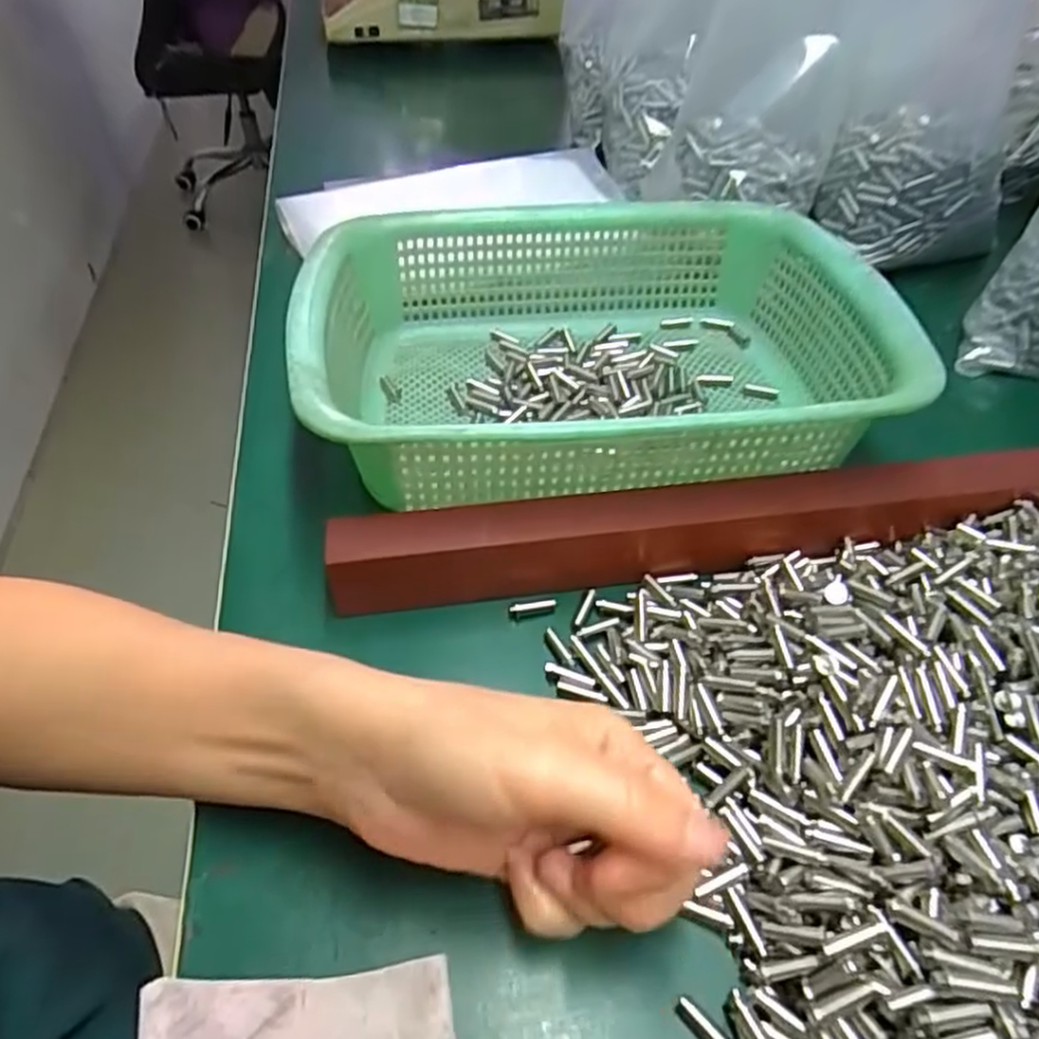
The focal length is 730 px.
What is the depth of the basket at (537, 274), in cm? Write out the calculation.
Opposite edges: (287, 374), (928, 336)
Actual span ≈ 35.2 cm
Span in the image = √((928 - 287)² + (374 - 336)²) = 642 px
Distance = focal length · actual span / span in the image = 730 · 35.2 / 642 = 40.0 cm
